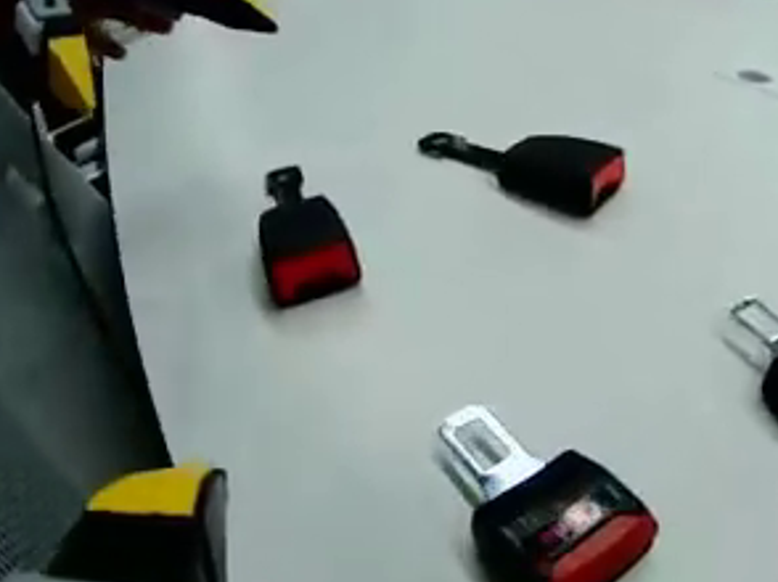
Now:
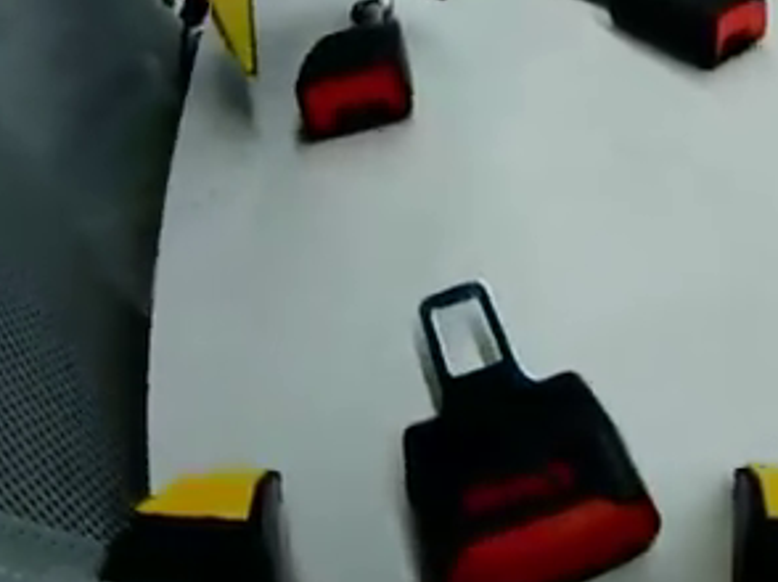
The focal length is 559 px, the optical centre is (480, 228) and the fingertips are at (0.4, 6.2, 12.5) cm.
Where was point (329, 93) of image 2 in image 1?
[293, 269]
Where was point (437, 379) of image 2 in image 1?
[469, 477]
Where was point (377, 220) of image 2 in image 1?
[365, 373]
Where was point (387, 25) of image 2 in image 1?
[313, 198]
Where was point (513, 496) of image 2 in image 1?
[563, 531]
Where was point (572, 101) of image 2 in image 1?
[486, 258]
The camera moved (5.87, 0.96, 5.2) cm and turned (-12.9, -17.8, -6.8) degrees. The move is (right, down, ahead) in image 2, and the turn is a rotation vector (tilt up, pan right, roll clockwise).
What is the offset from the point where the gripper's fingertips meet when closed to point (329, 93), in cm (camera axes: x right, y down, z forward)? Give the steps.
Match in image 1: (293, 269)
Lens distortion: small
With the camera's turn undone = (293, 269) rotated by (12.9, 17.8, 6.8) degrees = (476, 131)
Shift in x = 476 - 329 = 147 px
Pixels from centre = 476 - 480 = -4 px
Depth = (focal length * move right - pixels from centre * move ahead) / shift = (559 * 5.87 - (-4) * 5.2) / 147 = (3281.33 - (-20.8)) / 147 = 3302.13 / 147 = 22.5 cm
Right of the camera ~ -6.4 cm
Down from the camera ~ -5.6 cm
Offset = (right, down, depth) - fingertips = (-6.4, -5.6, 22.5) - (0.4, 6.2, 12.5) = (-6.8, -11.8, 10.0) cm
Would the fingertips close on that exact spot? no
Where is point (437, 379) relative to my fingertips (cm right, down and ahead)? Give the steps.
Match in image 1: (469, 477)
Lens distortion: noticeable, but triangulation still works here
With the camera's turn undone = (469, 477) rotated by (12.9, 17.8, 6.8) degrees = (620, 350)
Shift in x = 620 - 437 = 183 px
Pixels from centre = 620 - 480 = 140 px
Depth = (focal length * move right - pixels from centre * move ahead) / shift = (559 * 5.87 - 140 * 5.2) / 183 = (3281.33 - 728) / 183 = 2553.33 / 183 = 14.0 cm
Right of the camera = (x - centre x) * depth / focal length = (437 - 480) * 14.0 / 559 = -1.1 cm
Down from the camera = (y - centre y) * depth / focal length = (379 - 228) * 14.0 / 559 = 3.8 cm
Offset = (right, down, depth) - fingertips = (-1.1, 3.8, 14.0) - (0.4, 6.2, 12.5) = (-1.5, -2.4, 1.5) cm
Would the fingertips close on that exact spot? no
